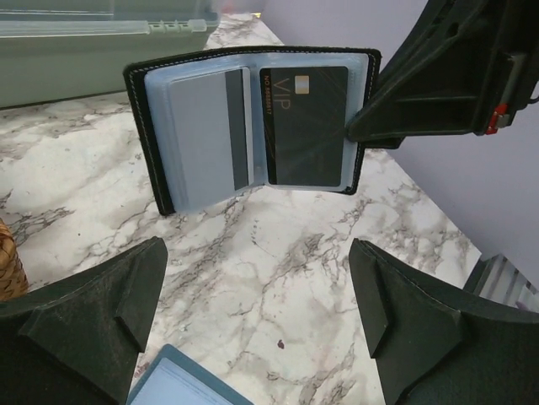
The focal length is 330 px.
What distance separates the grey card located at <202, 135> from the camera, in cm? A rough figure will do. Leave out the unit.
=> 20
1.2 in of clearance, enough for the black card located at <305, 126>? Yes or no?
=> no
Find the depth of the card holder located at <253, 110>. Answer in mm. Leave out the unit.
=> 214
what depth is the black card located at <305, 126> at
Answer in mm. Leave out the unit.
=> 216
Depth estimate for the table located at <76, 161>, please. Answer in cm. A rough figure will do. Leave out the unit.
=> 37
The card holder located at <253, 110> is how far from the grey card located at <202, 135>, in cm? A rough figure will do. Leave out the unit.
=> 4
